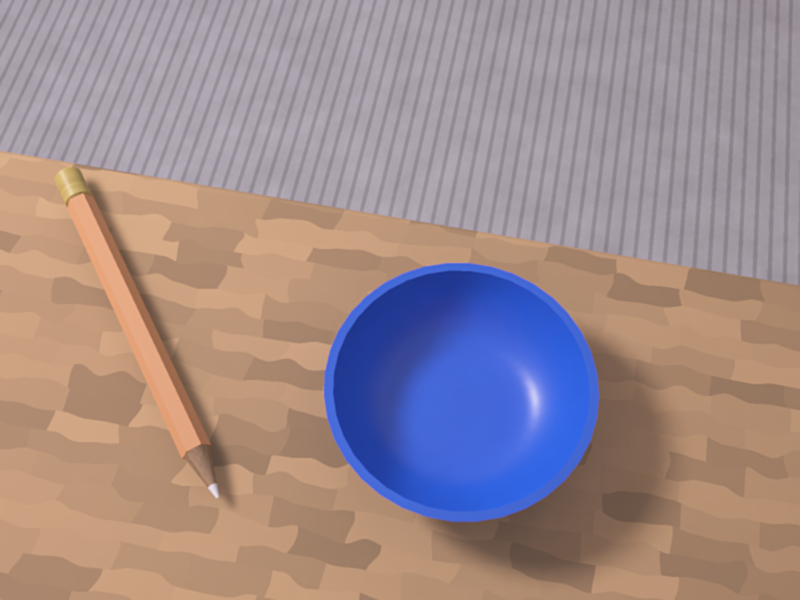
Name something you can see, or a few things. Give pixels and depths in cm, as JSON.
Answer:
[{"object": "pencil", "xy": [138, 326], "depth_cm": 33.4}]

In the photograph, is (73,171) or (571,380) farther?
(73,171)

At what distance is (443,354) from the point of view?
33.5cm

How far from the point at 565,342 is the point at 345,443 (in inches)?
3.24

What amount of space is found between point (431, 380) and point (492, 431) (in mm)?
28

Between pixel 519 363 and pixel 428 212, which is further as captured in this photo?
pixel 428 212

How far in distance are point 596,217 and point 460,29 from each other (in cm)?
41.6

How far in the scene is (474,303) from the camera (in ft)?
1.090

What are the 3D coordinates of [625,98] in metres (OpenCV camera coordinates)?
(0.364, -0.325, 1.516)

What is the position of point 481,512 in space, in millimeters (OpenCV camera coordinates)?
(25, 65, 287)

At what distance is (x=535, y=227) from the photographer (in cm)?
141.3

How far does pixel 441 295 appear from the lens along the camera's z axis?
331 millimetres

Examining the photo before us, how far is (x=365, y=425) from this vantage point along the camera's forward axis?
12.48 inches

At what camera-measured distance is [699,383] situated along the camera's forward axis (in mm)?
334

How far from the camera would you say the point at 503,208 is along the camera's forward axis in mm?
1428

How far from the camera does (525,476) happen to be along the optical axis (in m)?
0.308

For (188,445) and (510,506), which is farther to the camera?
(188,445)

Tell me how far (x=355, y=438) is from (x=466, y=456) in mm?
39
